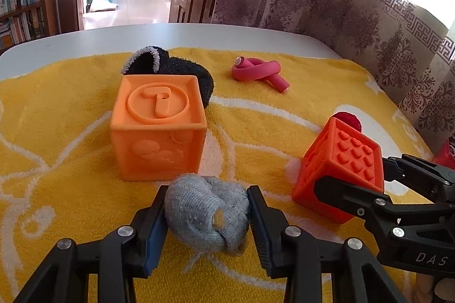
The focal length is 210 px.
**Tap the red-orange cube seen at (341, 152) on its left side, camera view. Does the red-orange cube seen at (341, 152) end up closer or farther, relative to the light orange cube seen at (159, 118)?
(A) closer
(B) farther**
B

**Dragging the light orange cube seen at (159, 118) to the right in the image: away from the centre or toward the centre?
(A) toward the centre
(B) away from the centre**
A

